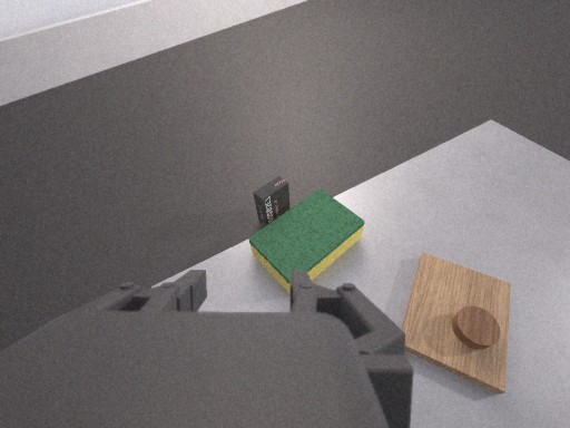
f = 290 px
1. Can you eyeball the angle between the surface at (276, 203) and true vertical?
approximately 0°
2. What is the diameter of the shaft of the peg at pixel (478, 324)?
approximately 3 cm
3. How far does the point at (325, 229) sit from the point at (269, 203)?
approximately 7 cm
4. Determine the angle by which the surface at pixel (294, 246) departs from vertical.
approximately 90°
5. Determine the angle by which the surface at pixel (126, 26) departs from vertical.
approximately 0°
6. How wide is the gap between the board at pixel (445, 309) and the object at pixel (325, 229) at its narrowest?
approximately 7 cm
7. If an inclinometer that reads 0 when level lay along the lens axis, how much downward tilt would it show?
approximately 51°
